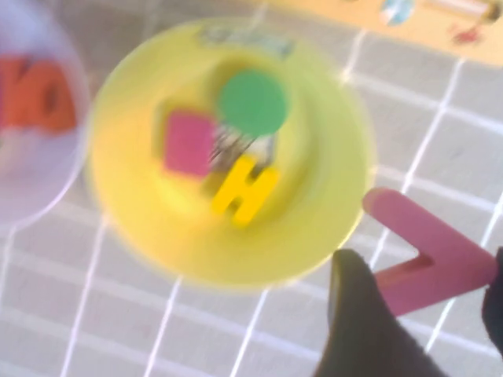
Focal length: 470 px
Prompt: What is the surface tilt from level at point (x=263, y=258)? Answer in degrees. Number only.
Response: 73

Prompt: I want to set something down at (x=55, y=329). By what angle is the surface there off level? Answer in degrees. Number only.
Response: 0

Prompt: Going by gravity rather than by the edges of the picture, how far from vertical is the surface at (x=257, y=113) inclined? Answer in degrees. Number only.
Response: 88

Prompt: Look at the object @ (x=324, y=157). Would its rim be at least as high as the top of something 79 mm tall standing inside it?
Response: No

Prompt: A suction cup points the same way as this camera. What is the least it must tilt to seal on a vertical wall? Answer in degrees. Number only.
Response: 74

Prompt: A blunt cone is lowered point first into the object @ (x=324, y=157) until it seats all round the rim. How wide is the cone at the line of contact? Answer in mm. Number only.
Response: 113

